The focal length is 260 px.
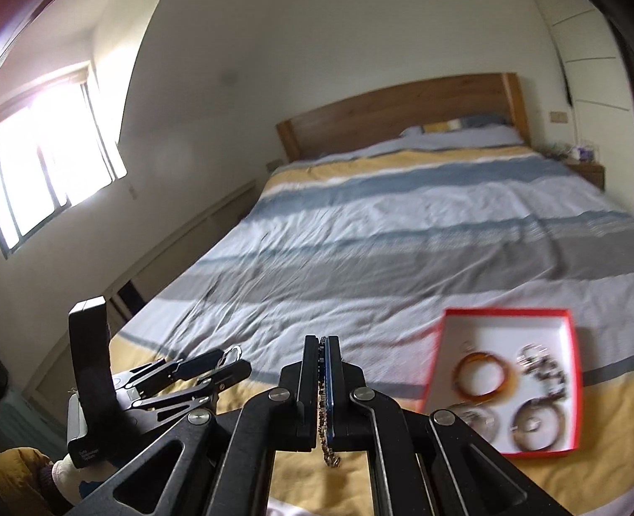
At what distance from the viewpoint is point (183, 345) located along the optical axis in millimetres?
535

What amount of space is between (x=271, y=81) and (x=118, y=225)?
1.56 metres

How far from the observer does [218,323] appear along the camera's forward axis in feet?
1.91

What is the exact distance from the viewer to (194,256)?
5.553ft

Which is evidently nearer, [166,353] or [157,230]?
[166,353]

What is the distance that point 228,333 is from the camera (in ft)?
1.73

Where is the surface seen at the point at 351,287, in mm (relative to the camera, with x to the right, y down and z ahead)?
(71, 61, 531)

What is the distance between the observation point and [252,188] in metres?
2.29

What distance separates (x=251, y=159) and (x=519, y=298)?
229.0cm

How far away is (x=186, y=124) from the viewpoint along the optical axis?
161.1cm

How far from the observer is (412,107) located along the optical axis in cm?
144.7

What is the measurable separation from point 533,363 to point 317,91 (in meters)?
2.02

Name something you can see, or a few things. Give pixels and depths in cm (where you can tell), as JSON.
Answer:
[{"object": "amber bangle", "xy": [466, 393]}, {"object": "red box", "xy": [441, 355], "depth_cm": 30.9}, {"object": "window", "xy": [44, 159]}, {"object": "silver chain", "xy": [324, 410]}, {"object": "nightstand", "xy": [583, 167]}]

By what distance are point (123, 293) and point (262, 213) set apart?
0.96 metres

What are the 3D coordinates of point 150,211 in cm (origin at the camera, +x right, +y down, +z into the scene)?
(-106.5, -31.8, 138.5)

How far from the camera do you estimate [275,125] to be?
192.9 cm

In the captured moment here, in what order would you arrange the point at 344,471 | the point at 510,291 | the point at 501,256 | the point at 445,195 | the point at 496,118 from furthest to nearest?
the point at 496,118, the point at 445,195, the point at 501,256, the point at 510,291, the point at 344,471

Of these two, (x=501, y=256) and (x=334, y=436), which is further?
(x=501, y=256)
